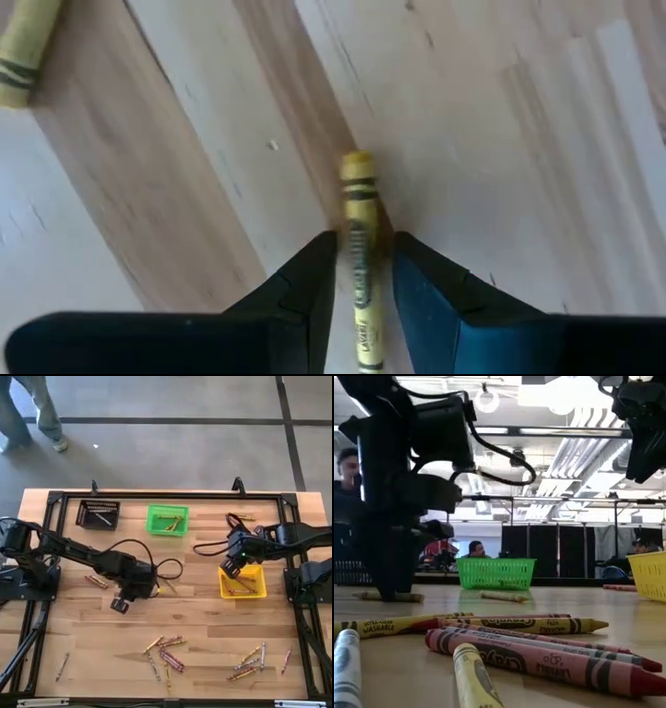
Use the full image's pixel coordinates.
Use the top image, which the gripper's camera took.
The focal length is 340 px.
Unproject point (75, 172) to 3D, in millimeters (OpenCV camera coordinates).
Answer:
(-80, -5, 103)

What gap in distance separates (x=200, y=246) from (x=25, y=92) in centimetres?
6.8

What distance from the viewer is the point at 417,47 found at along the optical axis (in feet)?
0.317

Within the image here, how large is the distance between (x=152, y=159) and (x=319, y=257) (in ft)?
0.198

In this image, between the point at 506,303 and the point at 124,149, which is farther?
the point at 124,149

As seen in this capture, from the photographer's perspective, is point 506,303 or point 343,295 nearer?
point 506,303

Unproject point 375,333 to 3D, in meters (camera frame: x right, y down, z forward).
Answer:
(0.012, 0.045, 0.105)

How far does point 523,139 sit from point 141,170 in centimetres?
11.6

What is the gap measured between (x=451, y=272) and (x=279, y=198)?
0.178 ft

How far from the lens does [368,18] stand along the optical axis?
0.095m

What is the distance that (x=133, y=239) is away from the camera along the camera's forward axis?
0.348 ft

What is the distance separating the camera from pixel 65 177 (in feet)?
0.337

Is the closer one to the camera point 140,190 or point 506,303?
point 506,303

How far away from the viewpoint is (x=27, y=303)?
0.360 ft

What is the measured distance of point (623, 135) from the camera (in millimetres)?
100

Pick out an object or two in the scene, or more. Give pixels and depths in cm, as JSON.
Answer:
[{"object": "yellow crayon", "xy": [359, 264], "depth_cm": 10.1}]

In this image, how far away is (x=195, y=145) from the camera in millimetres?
101

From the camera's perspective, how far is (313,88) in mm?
98
